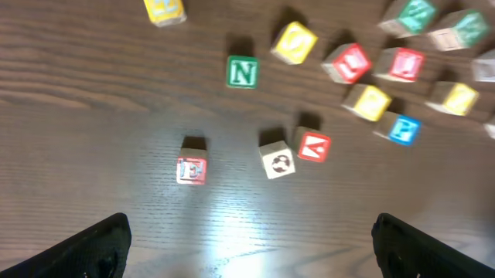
Measured along the approach axis, the fingertips are short of the red-edged cube at (346, 65) by one hundred ninety millimetres.
To bring the jaws onto the red-edged cube at (346, 65) vertically in the wrist view, the gripper should travel twenty-eight millimetres up.
Horizontally, the red-edged cube at (346, 65) is offset from the gripper to the right.
